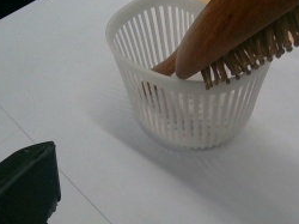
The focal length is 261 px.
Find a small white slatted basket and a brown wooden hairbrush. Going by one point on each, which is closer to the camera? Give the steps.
Small white slatted basket: at (191, 108), depth ≈ 20.2 cm
Brown wooden hairbrush: at (244, 23), depth ≈ 11.2 cm
Compare the depths: 11.2 < 20.2
Closer: brown wooden hairbrush
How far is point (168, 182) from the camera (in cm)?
23.6
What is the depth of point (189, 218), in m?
0.21
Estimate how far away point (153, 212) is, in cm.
22.2
